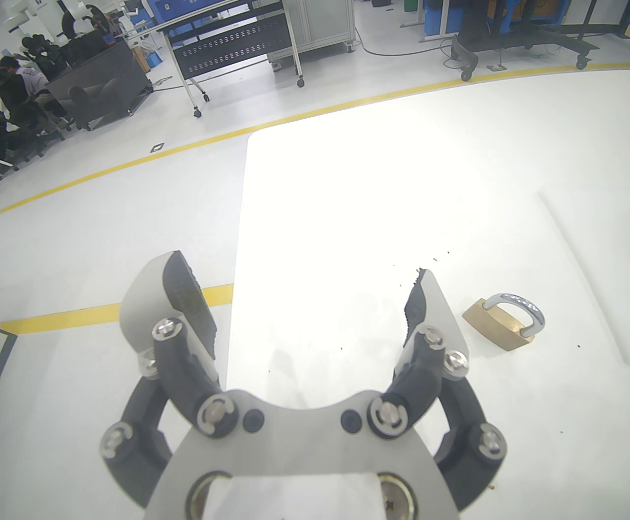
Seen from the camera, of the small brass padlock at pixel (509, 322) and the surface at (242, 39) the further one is the surface at (242, 39).
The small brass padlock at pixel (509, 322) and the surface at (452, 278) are sixty-three millimetres apart.
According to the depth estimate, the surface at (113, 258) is one thousand three hundred ninety millimetres from the camera.
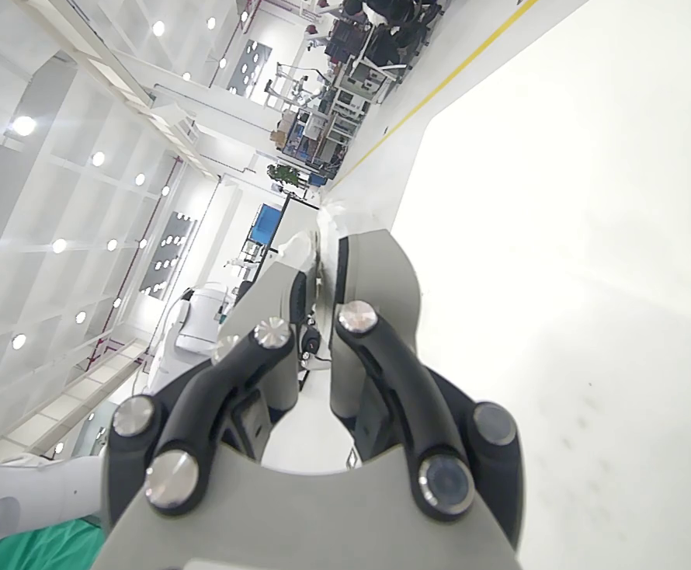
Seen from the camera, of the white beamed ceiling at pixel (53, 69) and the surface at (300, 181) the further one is the surface at (300, 181).
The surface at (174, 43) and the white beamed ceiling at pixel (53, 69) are two thousand three hundred eleven millimetres apart.
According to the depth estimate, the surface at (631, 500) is two hundred ten millimetres from the camera.
